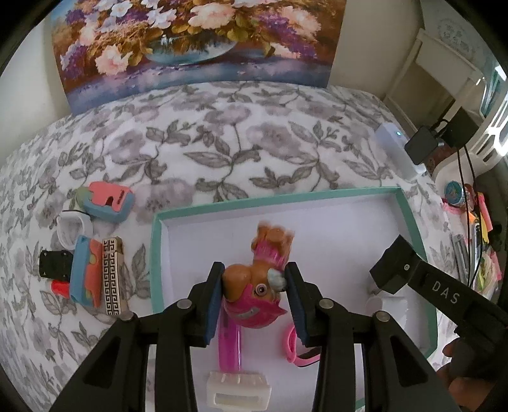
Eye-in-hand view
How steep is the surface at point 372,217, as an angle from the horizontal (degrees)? 2°.
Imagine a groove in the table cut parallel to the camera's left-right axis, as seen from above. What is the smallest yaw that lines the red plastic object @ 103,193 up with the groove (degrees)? 14°.
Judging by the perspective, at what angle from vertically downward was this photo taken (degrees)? 27°.
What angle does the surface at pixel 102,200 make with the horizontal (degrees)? 4°.
